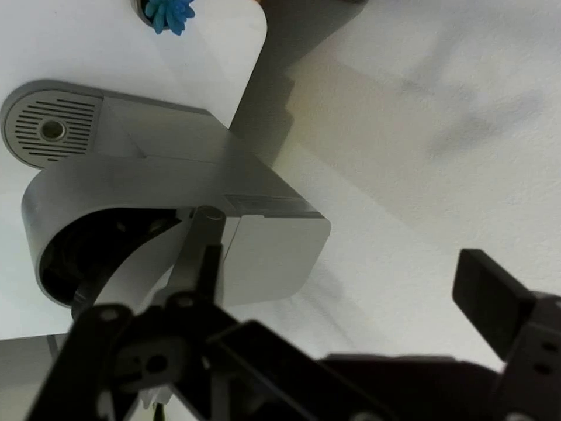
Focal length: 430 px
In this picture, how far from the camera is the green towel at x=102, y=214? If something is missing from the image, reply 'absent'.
absent
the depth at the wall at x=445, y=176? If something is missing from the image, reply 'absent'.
approx. 610 mm
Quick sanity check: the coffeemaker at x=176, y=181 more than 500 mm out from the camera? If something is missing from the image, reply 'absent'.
no
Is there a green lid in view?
no
